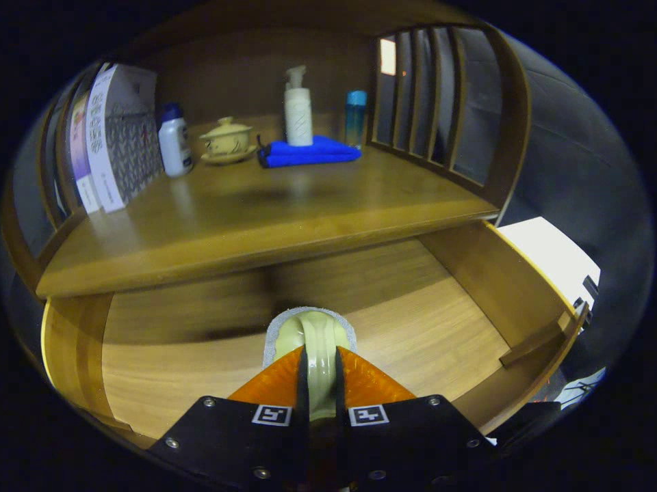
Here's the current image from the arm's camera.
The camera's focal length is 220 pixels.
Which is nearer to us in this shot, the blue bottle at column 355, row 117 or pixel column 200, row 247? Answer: Pixel column 200, row 247 is nearer.
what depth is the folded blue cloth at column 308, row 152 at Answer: The depth is 275 mm.
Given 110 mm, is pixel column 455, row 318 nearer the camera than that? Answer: No.
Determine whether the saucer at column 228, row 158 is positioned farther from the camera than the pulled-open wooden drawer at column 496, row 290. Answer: Yes.
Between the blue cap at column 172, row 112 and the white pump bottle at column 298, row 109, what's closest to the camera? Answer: It's the blue cap.
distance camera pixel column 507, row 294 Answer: About 190 mm from the camera.
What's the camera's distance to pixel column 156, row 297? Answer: It's roughly 214 mm from the lens.
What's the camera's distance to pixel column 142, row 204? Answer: The depth is 187 mm.
